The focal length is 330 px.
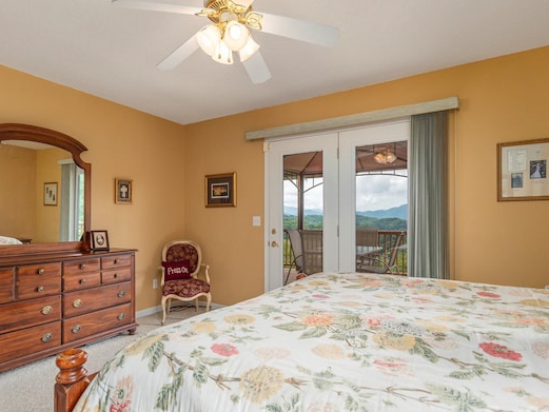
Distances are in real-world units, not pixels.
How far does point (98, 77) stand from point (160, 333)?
2.92 m

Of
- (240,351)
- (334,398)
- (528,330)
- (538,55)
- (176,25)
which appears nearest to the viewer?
(334,398)

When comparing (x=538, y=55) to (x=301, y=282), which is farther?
(x=538, y=55)

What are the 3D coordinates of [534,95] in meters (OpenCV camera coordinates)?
(2.10, -0.89, 2.81)

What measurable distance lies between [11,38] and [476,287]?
3.75 meters

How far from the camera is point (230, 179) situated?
171 inches

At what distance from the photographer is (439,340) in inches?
45.0

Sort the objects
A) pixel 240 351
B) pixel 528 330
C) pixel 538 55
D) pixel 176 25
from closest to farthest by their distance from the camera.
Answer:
pixel 240 351
pixel 528 330
pixel 176 25
pixel 538 55

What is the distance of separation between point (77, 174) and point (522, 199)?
4165 mm

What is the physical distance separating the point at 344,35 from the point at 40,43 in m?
2.36

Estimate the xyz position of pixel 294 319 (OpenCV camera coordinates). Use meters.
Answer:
(0.08, 0.48, 1.37)

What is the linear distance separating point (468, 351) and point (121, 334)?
332 centimetres

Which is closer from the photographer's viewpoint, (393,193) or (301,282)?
(301,282)

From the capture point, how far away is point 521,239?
2822 mm

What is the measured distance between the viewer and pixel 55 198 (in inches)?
124

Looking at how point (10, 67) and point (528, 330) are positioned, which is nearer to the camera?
point (528, 330)

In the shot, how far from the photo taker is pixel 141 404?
97 centimetres

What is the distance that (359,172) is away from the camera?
3.55 metres

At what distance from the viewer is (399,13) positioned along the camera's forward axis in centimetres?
228

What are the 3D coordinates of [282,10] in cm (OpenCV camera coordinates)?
(5, -129, 220)

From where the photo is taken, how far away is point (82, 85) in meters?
3.33

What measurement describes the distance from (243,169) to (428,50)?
2.35 metres

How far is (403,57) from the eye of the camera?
114 inches
